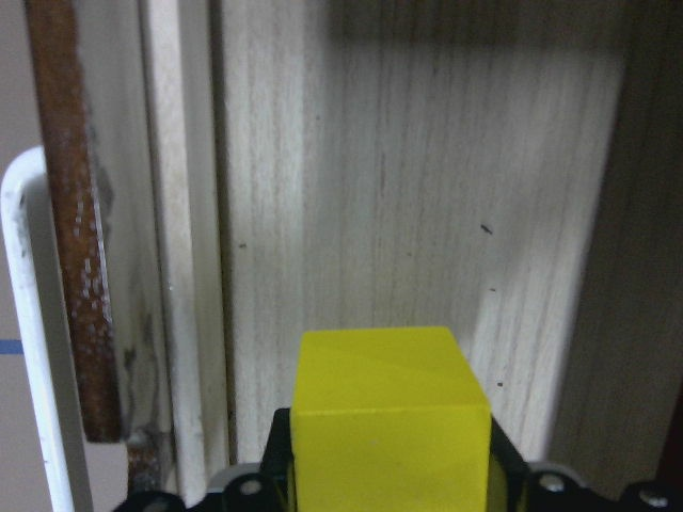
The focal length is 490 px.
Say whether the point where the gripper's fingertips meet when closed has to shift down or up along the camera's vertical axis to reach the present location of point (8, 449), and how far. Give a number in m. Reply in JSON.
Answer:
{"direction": "down", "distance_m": 0.070}

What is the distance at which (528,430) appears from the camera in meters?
0.207

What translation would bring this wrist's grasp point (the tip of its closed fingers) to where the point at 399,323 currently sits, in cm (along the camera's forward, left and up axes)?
(2.8, -0.9, 3.2)

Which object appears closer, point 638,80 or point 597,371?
point 638,80

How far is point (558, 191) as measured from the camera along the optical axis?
0.177 m

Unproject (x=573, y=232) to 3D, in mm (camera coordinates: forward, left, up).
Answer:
(182, -84, 10)

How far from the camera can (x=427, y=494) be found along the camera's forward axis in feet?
0.414

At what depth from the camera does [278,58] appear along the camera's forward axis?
0.158m

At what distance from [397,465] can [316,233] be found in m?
0.083

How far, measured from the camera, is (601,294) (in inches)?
7.50

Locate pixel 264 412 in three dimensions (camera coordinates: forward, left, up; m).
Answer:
(0.194, 0.031, -0.061)

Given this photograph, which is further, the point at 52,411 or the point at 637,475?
the point at 637,475

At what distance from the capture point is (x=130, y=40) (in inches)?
4.31

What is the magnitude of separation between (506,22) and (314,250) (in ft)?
0.323

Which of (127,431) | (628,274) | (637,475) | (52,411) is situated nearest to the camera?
(127,431)

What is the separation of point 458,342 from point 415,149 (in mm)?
76

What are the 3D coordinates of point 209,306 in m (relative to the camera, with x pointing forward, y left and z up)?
(0.156, 0.042, -0.015)

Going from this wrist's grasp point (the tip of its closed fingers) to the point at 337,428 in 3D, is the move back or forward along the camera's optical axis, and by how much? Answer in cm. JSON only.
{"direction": "back", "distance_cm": 3.8}

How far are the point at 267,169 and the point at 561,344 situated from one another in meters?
0.132

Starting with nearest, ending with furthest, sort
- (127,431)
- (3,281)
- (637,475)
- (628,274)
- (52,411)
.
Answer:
1. (127,431)
2. (52,411)
3. (628,274)
4. (637,475)
5. (3,281)

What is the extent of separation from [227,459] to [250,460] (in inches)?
0.46

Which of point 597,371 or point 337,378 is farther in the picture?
point 597,371

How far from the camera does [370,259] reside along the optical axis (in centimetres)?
18.0

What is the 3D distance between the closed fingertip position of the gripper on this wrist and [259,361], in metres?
0.055

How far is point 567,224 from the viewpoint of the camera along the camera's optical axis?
18.1cm

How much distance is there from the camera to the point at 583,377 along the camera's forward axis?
0.658 ft
